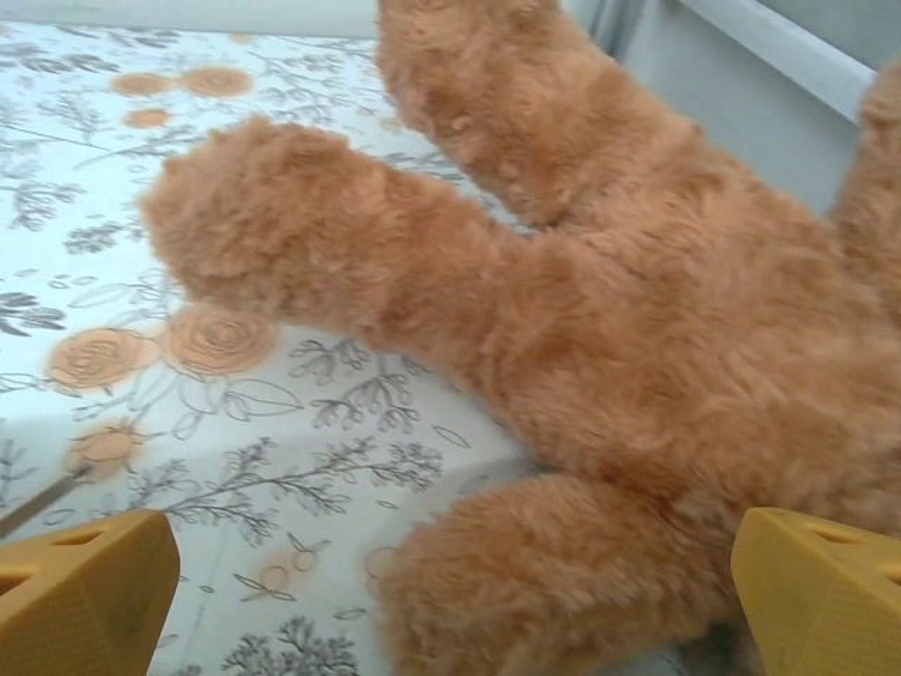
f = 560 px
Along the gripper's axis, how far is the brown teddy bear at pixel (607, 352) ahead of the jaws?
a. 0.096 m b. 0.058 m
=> b. 0.058 m
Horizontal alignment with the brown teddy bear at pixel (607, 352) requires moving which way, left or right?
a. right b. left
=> a. right
